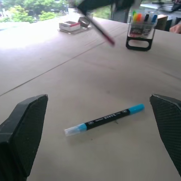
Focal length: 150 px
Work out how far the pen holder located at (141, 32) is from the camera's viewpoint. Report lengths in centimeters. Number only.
46.0
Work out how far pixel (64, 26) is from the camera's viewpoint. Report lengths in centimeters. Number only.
59.1
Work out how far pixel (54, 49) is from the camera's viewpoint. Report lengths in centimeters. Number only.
47.7
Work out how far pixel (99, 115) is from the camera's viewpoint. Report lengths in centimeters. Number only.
25.6
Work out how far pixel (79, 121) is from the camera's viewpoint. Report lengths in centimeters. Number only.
24.5
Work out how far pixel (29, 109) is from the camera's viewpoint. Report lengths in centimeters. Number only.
7.2
